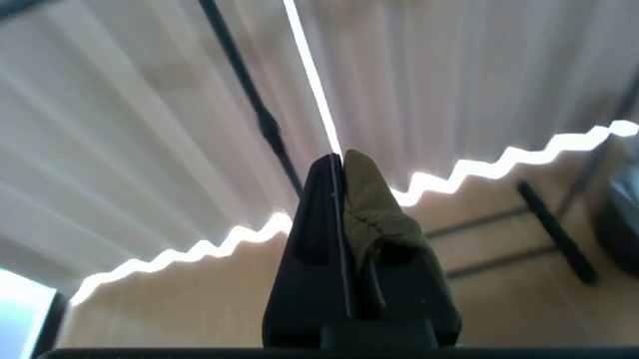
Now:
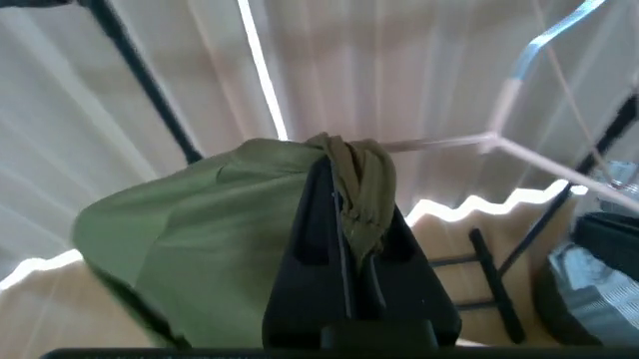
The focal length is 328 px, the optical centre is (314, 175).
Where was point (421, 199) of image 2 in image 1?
[460, 160]
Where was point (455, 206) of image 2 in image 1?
[494, 160]
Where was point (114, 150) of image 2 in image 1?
[166, 151]
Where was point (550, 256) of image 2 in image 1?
[612, 181]
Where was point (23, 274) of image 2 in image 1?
[91, 288]
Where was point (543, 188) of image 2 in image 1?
[584, 132]
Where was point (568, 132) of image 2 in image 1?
[607, 63]
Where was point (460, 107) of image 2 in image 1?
[494, 53]
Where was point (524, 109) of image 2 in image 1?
[559, 45]
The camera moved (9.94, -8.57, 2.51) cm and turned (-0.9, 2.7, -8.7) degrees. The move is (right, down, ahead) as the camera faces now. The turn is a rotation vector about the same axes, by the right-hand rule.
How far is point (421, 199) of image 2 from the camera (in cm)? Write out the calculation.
In image 1: (460, 160)
Lens distortion: small
With the camera's turn undone = (460, 160) rotated by (0.9, -2.7, 8.7) degrees = (443, 176)
Disparity in y = 176 - 199 = -23 px
Pixels from centre = 176 - 175 = 1 px
Depth = (focal length · move down - pixels from centre · move ahead) / disparity = (328 · (-8.57) - 1 · 2.51) / (-23) = (-2810.96 - 2.51) / (-23) = -2813.47 / (-23) = 122.3 cm
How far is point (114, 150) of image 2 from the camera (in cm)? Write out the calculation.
In image 1: (166, 151)
Lens distortion: small
With the camera's turn undone = (166, 151) rotated by (0.9, -2.7, 8.7) degrees = (153, 121)
Disparity in x = 153 - 114 = 39 px
Pixels from centre = 153 - 314 = -161 px
Depth = (focal length · move right - pixels from centre · move ahead) / disparity = (328 · 9.94 - (-161) · 2.51) / 39 = (3260.32 - (-404.11)) / 39 = 3664.43 / 39 = 94.0 cm
